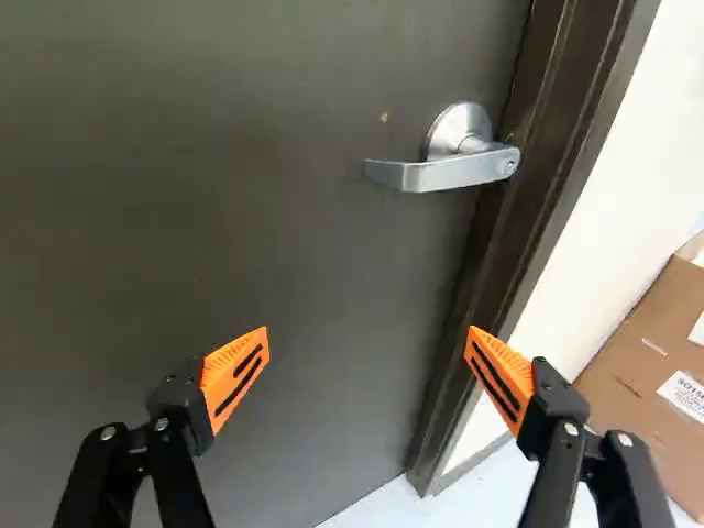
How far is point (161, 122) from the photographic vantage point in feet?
0.558

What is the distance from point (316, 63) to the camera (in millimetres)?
190

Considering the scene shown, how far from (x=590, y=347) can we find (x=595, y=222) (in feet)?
2.110

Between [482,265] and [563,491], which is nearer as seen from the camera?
[563,491]

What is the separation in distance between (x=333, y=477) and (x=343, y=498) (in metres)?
0.172

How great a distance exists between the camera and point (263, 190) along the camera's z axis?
220mm

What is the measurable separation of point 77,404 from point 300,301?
0.238m

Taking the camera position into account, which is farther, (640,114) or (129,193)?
(640,114)

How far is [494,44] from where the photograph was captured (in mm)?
242

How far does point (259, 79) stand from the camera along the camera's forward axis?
18.1cm

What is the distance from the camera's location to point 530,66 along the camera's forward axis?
251mm

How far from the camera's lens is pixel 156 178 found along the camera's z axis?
0.604ft

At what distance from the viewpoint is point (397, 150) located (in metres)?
0.254

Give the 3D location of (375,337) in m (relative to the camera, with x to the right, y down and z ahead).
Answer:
(0.021, 0.093, 0.393)

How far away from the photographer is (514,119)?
0.278 metres

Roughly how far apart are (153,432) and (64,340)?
0.210 metres

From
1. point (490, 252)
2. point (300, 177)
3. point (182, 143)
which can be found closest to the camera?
point (182, 143)

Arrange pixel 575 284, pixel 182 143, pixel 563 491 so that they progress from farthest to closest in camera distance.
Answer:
pixel 575 284 > pixel 182 143 > pixel 563 491

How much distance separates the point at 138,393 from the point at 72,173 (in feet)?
0.729

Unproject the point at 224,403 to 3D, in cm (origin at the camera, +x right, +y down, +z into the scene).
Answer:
(-7.1, 6.6, 13.5)

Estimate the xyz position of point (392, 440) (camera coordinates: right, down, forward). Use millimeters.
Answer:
(75, 404, 637)

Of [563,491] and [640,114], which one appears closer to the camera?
[563,491]

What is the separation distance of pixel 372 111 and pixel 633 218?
0.469 m
